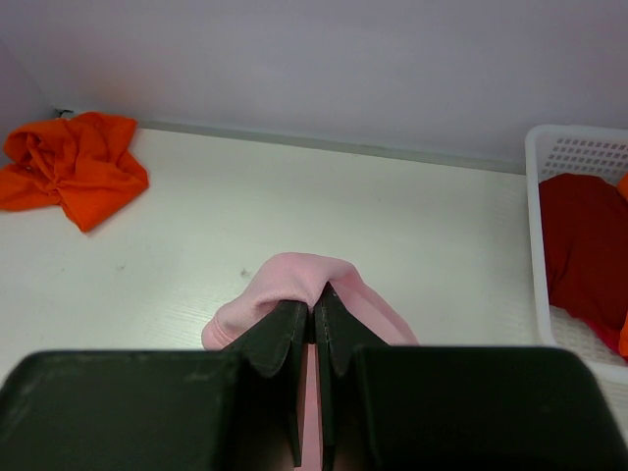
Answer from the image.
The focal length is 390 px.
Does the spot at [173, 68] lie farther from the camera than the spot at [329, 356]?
yes
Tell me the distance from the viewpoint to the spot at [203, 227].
616 mm
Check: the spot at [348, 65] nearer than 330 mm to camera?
no
